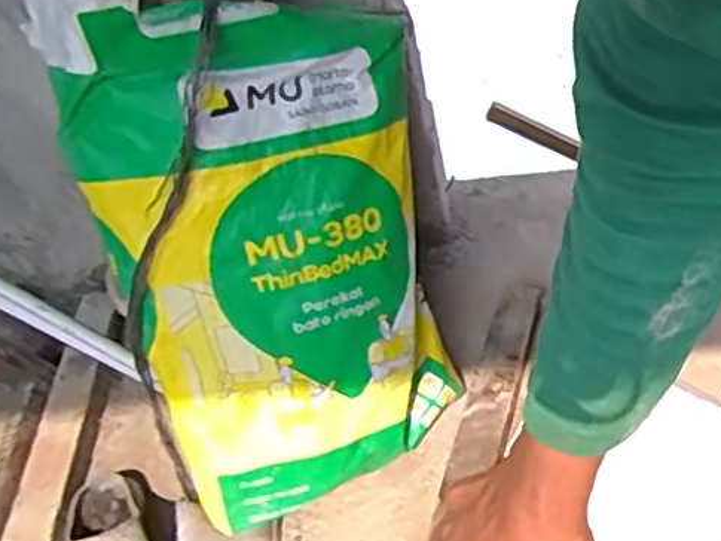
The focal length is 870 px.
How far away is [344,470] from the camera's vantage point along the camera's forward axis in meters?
1.055

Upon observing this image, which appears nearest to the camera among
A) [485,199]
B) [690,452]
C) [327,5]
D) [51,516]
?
[690,452]

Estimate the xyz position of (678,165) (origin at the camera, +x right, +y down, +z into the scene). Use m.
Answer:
(0.143, -0.048, 0.373)

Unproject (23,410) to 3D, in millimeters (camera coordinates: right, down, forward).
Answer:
(-429, 189, 1290)

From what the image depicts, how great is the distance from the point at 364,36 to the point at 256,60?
0.395 ft

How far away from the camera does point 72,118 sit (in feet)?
3.075

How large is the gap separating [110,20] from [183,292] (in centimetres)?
27.5

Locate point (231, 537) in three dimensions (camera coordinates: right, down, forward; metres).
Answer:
(-0.138, 0.308, 1.056)

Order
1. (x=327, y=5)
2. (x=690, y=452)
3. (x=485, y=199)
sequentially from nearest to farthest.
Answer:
(x=690, y=452), (x=327, y=5), (x=485, y=199)

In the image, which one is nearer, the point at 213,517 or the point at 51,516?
the point at 213,517

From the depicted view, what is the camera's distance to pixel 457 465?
3.470ft

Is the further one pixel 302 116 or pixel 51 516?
pixel 51 516

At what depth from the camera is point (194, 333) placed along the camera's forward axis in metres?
0.986

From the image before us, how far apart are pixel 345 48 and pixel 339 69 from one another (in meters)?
0.023

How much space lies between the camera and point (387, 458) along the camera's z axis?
108.8 centimetres

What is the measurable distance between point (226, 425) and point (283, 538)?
0.174 metres

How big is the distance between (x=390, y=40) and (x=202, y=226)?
28.2 centimetres

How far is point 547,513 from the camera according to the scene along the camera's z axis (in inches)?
18.31

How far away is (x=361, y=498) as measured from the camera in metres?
1.107

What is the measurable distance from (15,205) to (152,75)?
61.0cm

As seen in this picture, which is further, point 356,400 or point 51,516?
point 51,516

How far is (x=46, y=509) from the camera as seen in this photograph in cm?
118.9

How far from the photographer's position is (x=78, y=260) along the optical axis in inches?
59.63
